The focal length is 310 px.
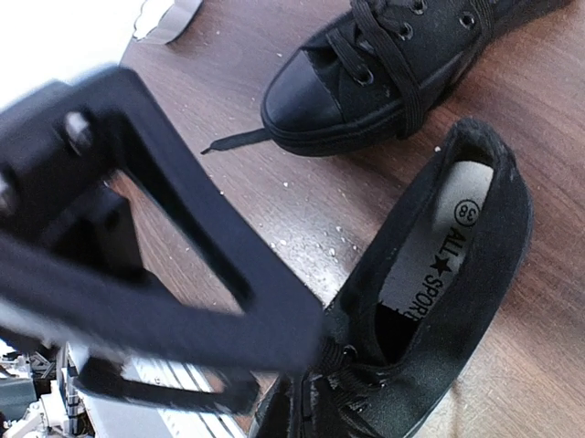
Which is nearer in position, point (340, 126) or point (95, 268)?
point (95, 268)

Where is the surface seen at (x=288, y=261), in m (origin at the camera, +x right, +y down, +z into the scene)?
(-0.006, 0.031, 0.218)

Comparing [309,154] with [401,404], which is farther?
[309,154]

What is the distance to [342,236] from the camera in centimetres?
19.4

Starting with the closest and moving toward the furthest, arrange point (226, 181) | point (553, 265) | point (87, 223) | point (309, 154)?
point (87, 223), point (553, 265), point (309, 154), point (226, 181)

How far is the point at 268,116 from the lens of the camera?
17.7 centimetres

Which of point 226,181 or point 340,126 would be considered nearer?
point 340,126

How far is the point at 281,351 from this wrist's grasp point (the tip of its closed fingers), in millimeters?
54

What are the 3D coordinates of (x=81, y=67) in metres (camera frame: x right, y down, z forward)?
(-0.476, -0.333, 0.515)

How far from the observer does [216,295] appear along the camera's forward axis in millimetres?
263

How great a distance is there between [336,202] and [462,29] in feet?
0.420

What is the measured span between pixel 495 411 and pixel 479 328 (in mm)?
72

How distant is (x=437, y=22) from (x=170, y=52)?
1.257ft

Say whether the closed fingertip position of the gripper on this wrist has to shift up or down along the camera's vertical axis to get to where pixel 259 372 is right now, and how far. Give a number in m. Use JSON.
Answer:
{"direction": "up", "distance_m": 0.028}

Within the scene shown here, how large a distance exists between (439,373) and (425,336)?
2.9cm

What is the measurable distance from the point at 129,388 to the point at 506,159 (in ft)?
0.511

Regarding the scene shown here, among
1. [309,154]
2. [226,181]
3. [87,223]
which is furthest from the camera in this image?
[226,181]

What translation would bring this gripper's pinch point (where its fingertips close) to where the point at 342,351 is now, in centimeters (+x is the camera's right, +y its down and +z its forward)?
(1.7, 0.2, 2.9)

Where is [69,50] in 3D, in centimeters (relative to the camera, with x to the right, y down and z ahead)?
(-49.0, -36.0, 47.6)

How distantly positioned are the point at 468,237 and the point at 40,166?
0.512ft

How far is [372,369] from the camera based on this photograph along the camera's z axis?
4.51 inches

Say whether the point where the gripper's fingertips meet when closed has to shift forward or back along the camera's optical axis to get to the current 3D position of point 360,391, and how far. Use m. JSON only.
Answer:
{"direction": "forward", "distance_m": 0.029}

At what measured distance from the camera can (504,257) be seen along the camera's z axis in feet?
0.326

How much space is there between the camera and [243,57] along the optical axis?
0.272 meters

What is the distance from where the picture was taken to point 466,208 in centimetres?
13.1

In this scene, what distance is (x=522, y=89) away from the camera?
13.1cm

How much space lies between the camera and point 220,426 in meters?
0.249
